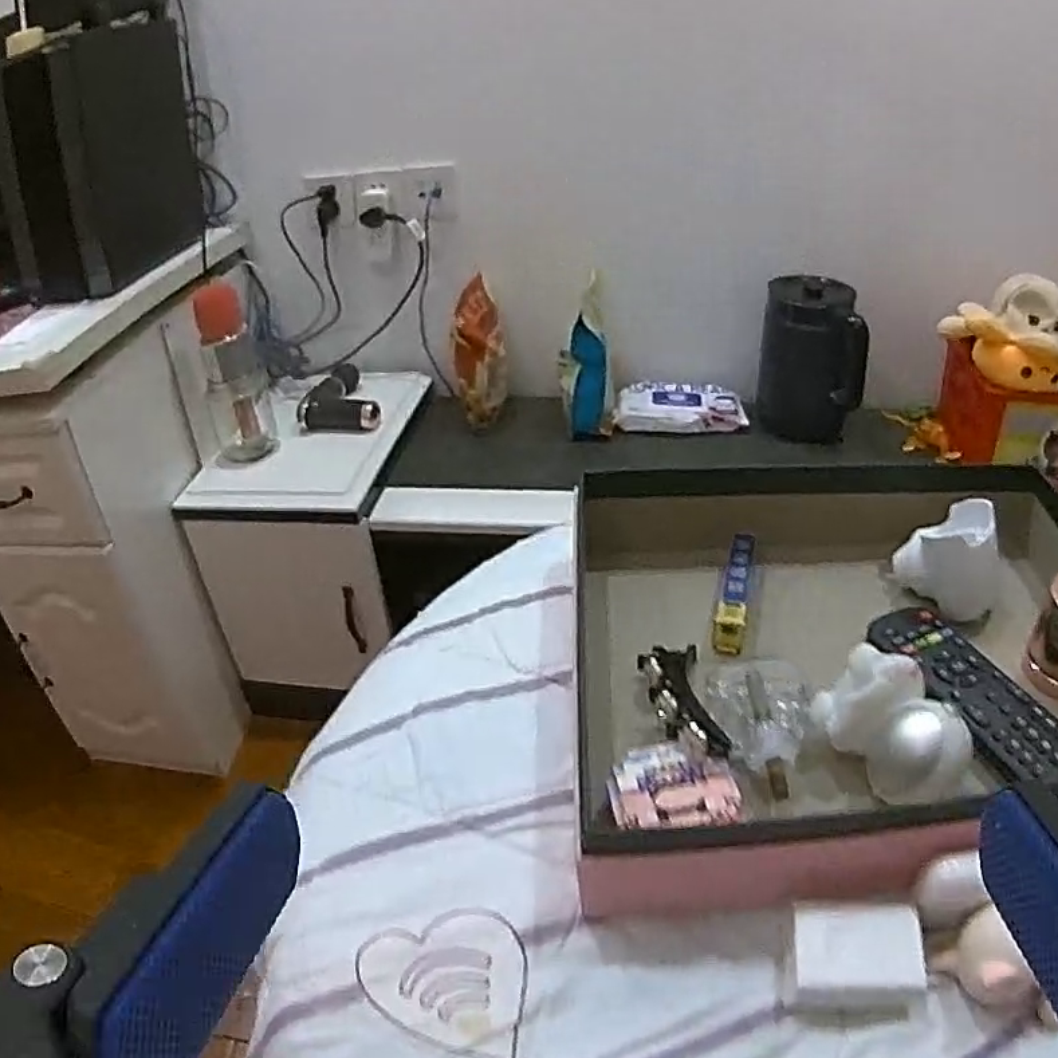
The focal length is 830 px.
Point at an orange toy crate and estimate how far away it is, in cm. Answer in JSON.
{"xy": [1053, 427], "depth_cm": 105.2}
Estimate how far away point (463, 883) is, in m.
0.30
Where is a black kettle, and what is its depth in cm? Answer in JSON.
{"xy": [811, 360], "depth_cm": 111.9}
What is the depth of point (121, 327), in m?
0.88
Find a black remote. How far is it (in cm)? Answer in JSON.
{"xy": [982, 695], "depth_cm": 36.4}
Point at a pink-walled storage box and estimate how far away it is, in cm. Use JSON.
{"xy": [720, 883], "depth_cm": 28.1}
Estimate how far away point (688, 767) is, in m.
0.33
